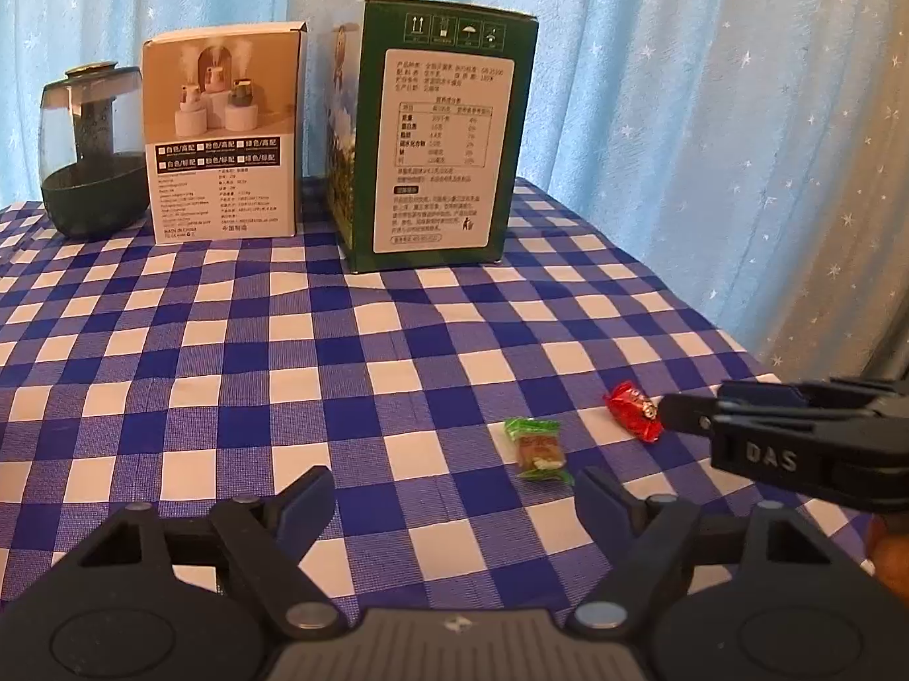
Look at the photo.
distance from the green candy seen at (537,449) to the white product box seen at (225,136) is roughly 33.6 centimetres
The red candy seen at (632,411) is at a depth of 26.6 centimetres.
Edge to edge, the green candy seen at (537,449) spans 2.4 centimetres.
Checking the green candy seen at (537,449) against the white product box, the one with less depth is the green candy.
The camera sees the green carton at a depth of 31.7 centimetres.
